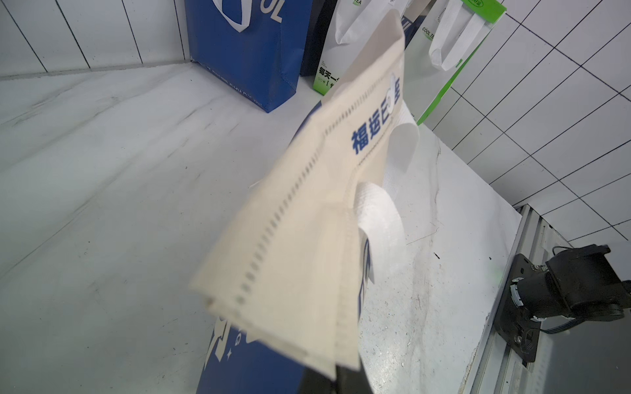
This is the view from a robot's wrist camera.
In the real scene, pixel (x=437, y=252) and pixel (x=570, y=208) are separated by 42.3cm, point to point.
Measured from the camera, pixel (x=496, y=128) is 57.4cm away.
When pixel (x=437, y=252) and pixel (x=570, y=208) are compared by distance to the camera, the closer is pixel (x=437, y=252).
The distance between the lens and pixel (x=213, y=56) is 40.5cm.
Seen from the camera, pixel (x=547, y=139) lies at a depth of 51.7cm.
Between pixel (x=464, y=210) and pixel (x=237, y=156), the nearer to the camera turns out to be pixel (x=237, y=156).
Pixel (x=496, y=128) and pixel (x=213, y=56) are 67.1cm apart.
